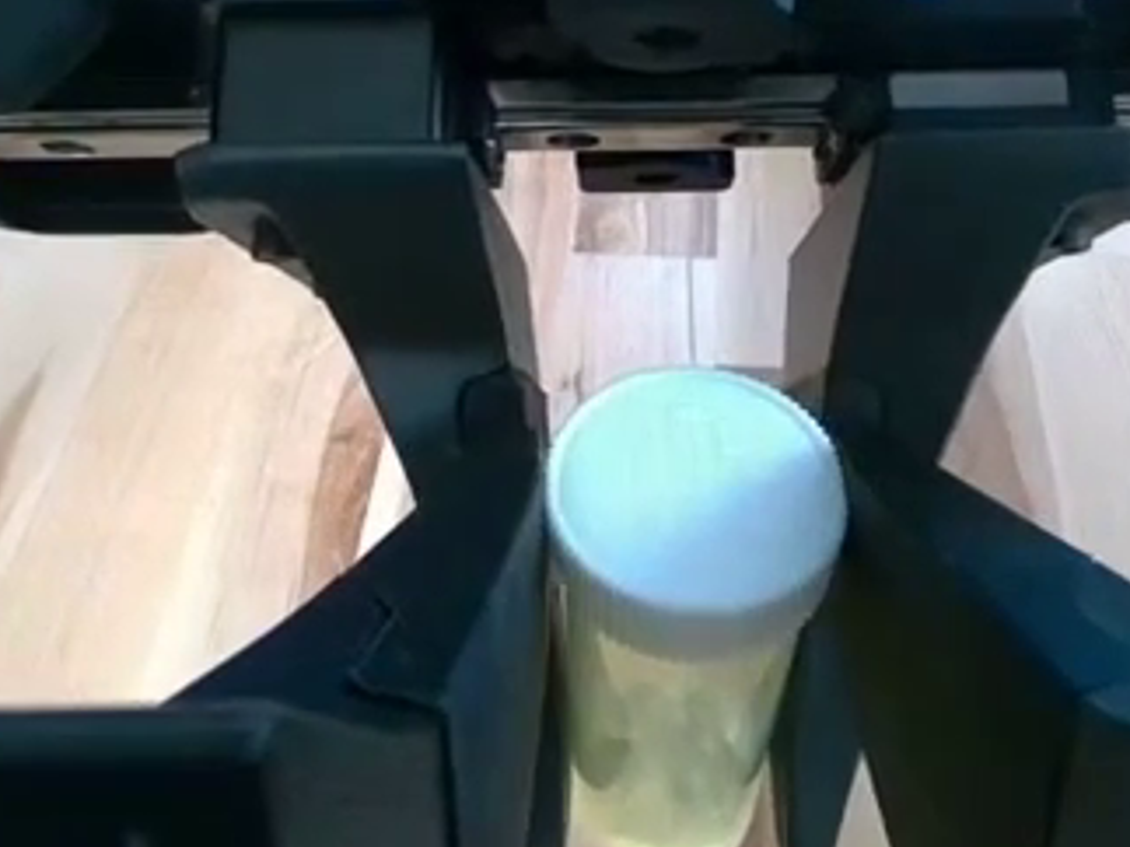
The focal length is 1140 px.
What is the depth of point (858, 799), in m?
0.240
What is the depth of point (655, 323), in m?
0.326
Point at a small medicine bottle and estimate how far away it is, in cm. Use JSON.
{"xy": [690, 463], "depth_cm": 9.6}
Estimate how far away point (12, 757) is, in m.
0.035
